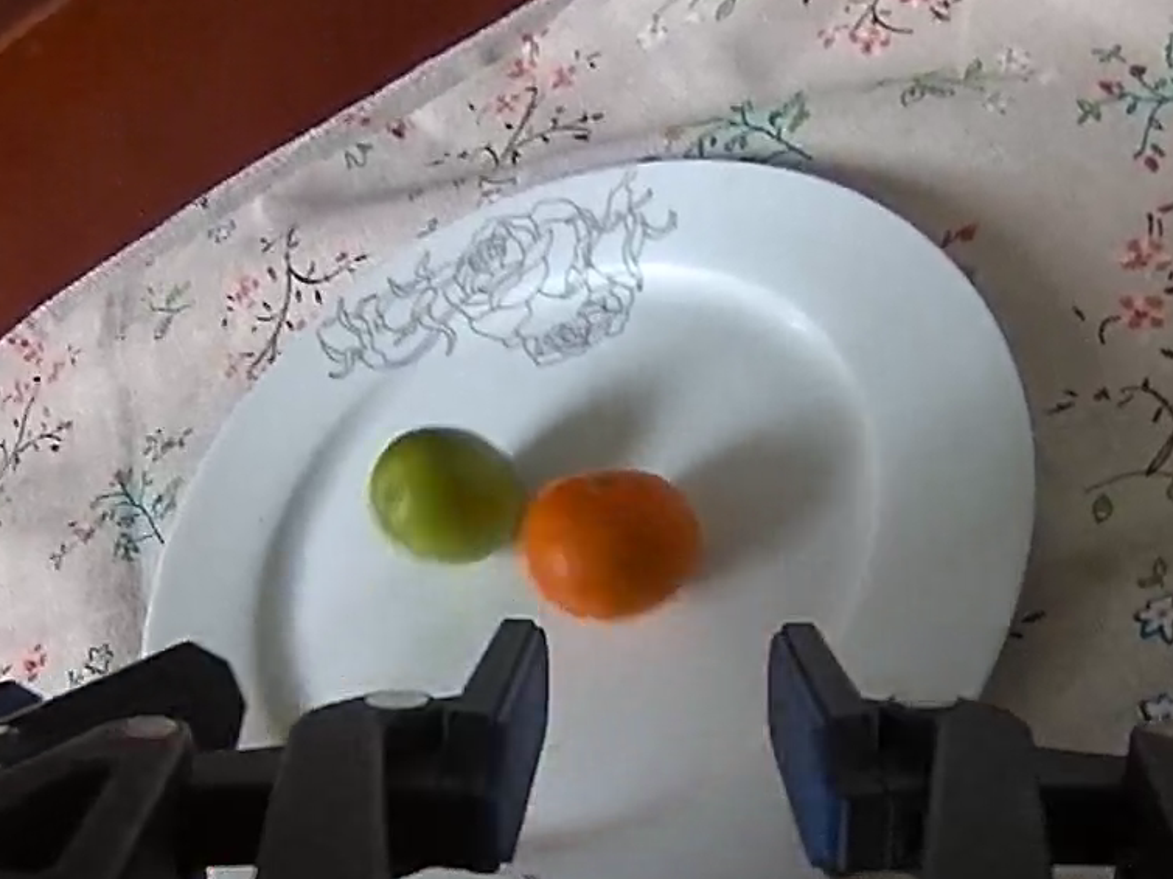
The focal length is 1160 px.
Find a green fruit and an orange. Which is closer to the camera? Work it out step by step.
Green fruit: at (442, 494), depth ~ 23.9 cm
Orange: at (614, 542), depth ~ 21.6 cm
Comparison: 21.6 < 23.9
Closer: orange
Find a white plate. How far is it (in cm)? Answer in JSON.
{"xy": [760, 339], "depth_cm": 26.0}
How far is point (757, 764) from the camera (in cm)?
19.3
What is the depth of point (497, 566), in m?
0.248
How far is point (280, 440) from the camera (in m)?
0.292
